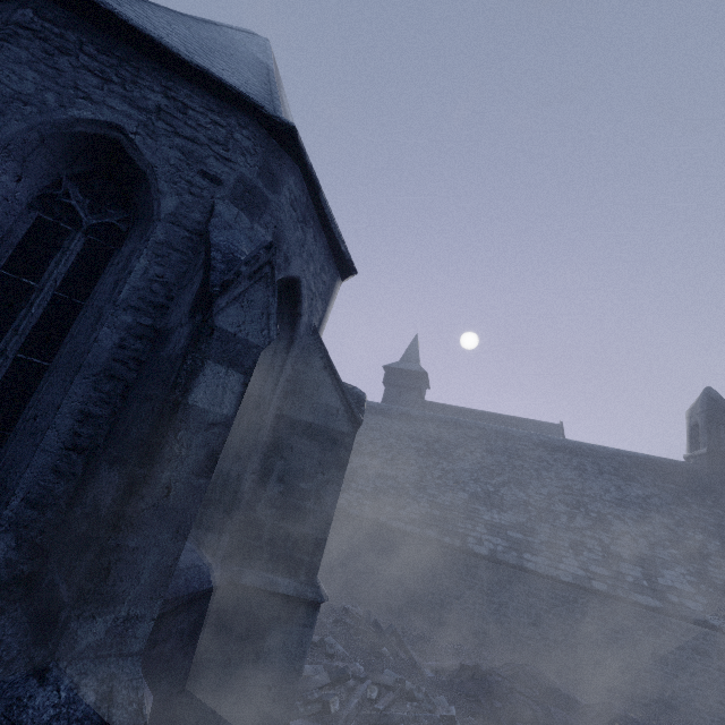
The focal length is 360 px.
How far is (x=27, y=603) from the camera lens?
2510 mm

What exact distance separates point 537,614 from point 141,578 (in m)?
13.8

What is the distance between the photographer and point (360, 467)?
55.6 ft

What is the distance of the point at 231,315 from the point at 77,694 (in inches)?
94.0

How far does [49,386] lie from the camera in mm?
3146

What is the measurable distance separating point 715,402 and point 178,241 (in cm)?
2419

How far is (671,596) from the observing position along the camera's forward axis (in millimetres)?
11469

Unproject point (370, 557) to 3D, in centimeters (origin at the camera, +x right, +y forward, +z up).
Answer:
(32, 1369, -738)

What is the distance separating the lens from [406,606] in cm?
1283

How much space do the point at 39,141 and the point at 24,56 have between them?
793 millimetres

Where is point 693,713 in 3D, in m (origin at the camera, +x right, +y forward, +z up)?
(9.35, 10.23, -9.89)

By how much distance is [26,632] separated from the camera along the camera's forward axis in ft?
7.42

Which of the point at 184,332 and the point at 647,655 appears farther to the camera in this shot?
the point at 647,655

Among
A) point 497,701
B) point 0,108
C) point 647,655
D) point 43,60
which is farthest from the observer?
point 647,655

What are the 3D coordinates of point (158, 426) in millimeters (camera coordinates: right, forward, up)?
(-1361, 2412, -426)

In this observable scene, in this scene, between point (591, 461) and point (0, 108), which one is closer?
point (0, 108)

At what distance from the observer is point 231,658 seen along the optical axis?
183 inches

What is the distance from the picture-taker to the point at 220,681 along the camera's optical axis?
15.0ft

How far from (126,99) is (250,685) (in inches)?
271

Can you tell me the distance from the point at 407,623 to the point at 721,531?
1261cm

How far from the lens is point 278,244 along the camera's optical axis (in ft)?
14.9

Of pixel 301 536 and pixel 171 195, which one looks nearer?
pixel 171 195

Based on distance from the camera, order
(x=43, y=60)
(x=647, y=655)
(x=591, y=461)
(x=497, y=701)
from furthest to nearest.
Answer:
(x=591, y=461) > (x=647, y=655) > (x=497, y=701) > (x=43, y=60)
